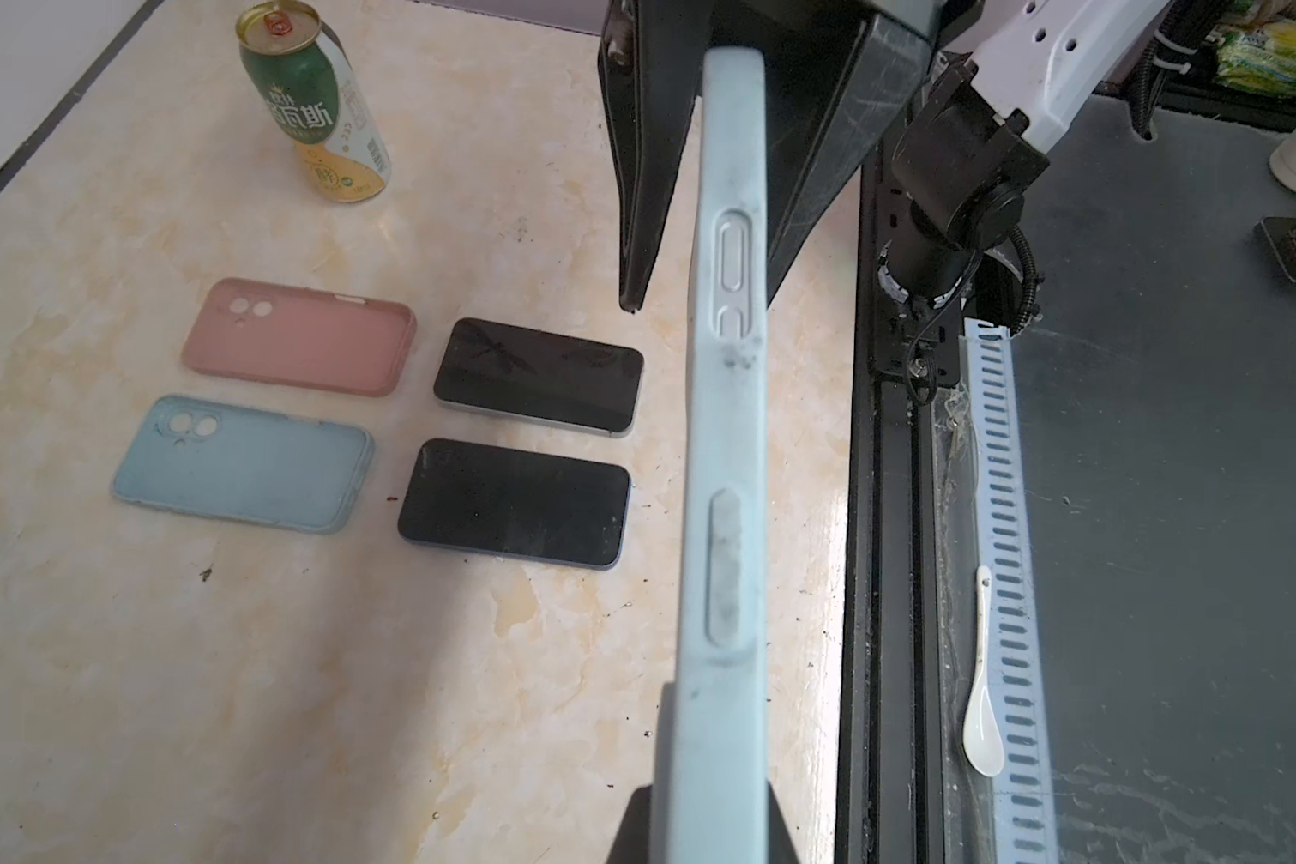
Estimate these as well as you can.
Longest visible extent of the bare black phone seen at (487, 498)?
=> 147mm.
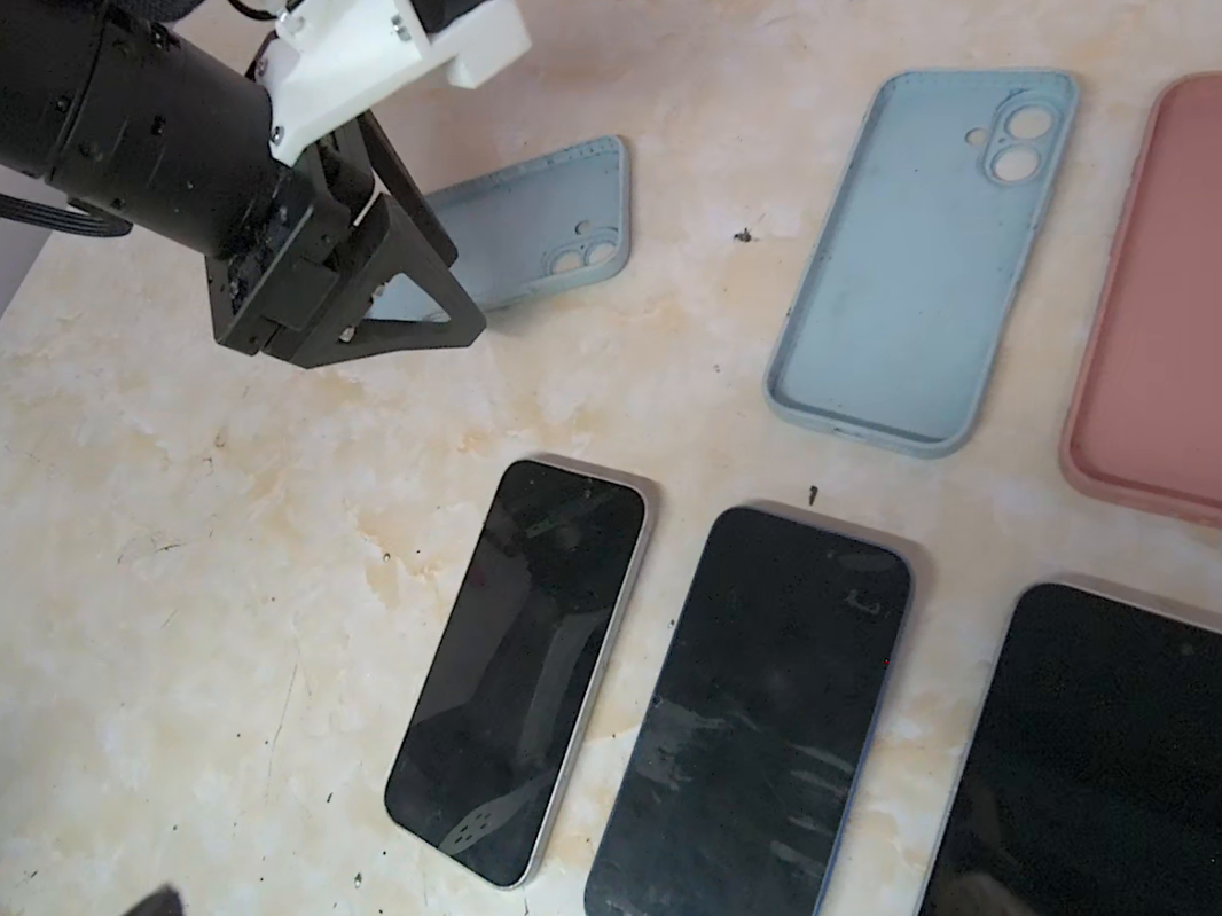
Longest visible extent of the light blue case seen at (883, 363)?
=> 152mm.
